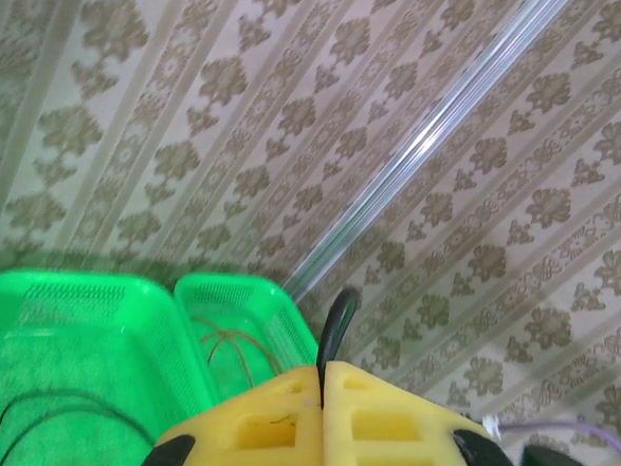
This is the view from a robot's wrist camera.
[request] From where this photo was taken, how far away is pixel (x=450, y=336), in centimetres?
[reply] The depth is 74.4 cm.
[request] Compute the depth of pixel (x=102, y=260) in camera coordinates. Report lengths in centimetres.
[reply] The camera is 66.3 cm from pixel (x=102, y=260).
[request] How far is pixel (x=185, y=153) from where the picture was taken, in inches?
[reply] 23.4 in.
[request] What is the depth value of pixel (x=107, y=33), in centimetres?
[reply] About 43.8 cm from the camera.
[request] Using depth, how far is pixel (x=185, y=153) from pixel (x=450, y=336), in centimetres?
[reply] approx 55.0 cm
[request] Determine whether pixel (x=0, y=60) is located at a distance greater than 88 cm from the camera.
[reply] No
